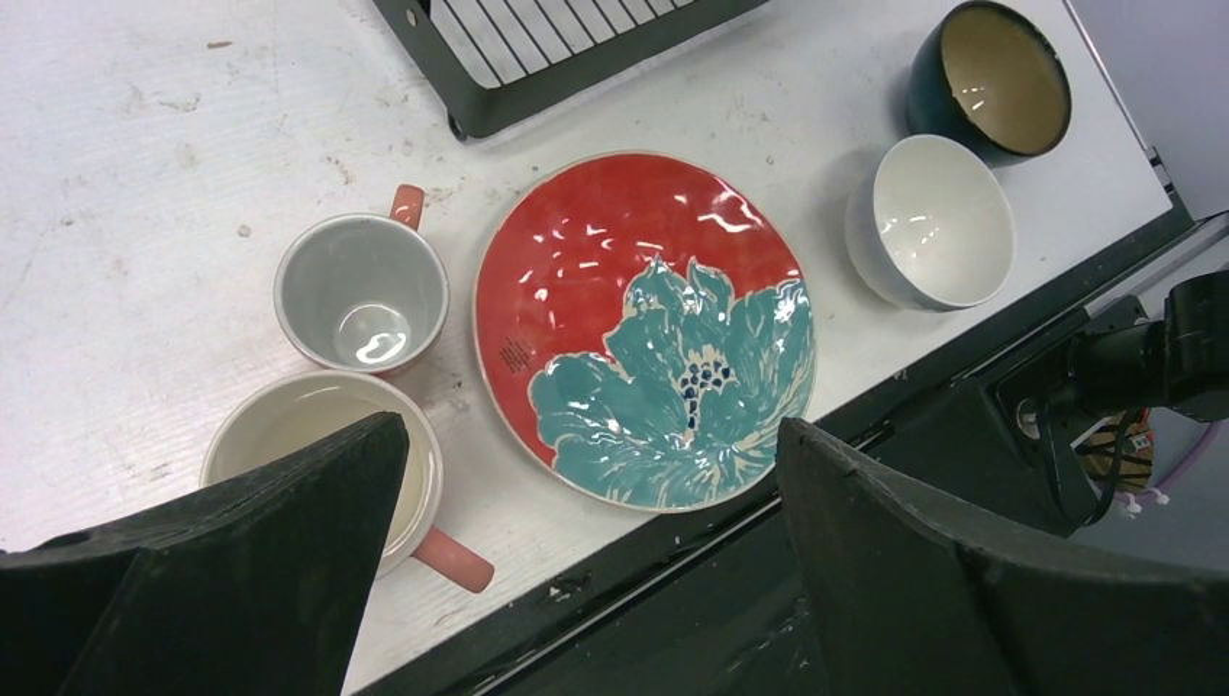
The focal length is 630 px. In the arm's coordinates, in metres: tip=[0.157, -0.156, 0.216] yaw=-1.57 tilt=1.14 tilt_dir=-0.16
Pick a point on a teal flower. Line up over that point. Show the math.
Teal flower: pixel (658, 419)
Where the gripper would land: (479, 467)
Error right in the picture ≈ 0.101 m
Error up in the picture ≈ 0.030 m
Picture right, in the arm's axes = (cos(yaw), sin(yaw)) = (cos(-1.57), sin(-1.57)) = (0.001, -1.000)
Picture up, in the arm's axes = (-sin(yaw), cos(yaw)) = (1.000, 0.001)
Move = error right × picture right + error up × picture up = 0.101 × (0.001, -1.000) + 0.030 × (1.000, 0.001) = (0.030, -0.101) m
Goal = tip + move = (0.157, -0.156) + (0.030, -0.101) = (0.187, -0.257) m
Distance to move = √(0.030² + (-0.101)²) = 0.105 m
Lined up before moving (within 0.02 m)? 0.105 ≥ 0.02, so no
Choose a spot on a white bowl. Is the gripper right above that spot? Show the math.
White bowl: pixel (928, 213)
Where the gripper would land: (479, 467)
Error right in the picture ≈ 0.299 m
Error up in the picture ≈ 0.183 m
Picture right, in the arm's axes = (cos(yaw), sin(yaw)) = (cos(-1.57), sin(-1.57)) = (0.001, -1.000)
Picture up, in the arm's axes = (-sin(yaw), cos(yaw)) = (1.000, 0.001)
Move = error right × picture right + error up × picture up = 0.299 × (0.001, -1.000) + 0.183 × (1.000, 0.001) = (0.183, -0.299) m
Goal = tip + move = (0.157, -0.156) + (0.183, -0.299) = (0.340, -0.455) m
Distance to move = √(0.183² + (-0.299)²) = 0.351 m
Lined up (within 0.02 m)? 0.351 ≥ 0.02, so no
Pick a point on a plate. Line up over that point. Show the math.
Plate: pixel (647, 332)
Where the gripper would land: (479, 467)
Error right in the picture ≈ 0.094 m
Error up in the picture ≈ 0.082 m
Picture right, in the arm's axes = (cos(yaw), sin(yaw)) = (cos(-1.57), sin(-1.57)) = (0.001, -1.000)
Picture up, in the arm's axes = (-sin(yaw), cos(yaw)) = (1.000, 0.001)
Move = error right × picture right + error up × picture up = 0.094 × (0.001, -1.000) + 0.082 × (1.000, 0.001) = (0.082, -0.094) m
Goal = tip + move = (0.157, -0.156) + (0.082, -0.094) = (0.239, -0.250) m
Distance to move = √(0.082² + (-0.094)²) = 0.125 m
Lined up before moving (within 0.02 m)? 0.125 ≥ 0.02, so no
